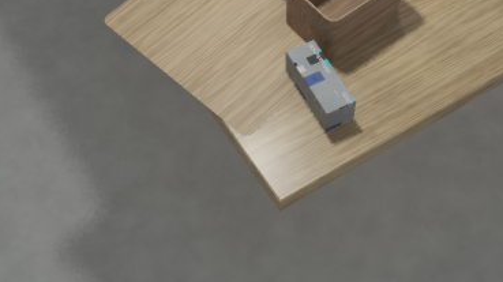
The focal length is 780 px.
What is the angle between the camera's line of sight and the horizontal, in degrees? Approx. 59°
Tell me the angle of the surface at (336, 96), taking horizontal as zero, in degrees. Approx. 0°
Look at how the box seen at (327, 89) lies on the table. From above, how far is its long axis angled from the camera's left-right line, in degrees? Approx. 64°
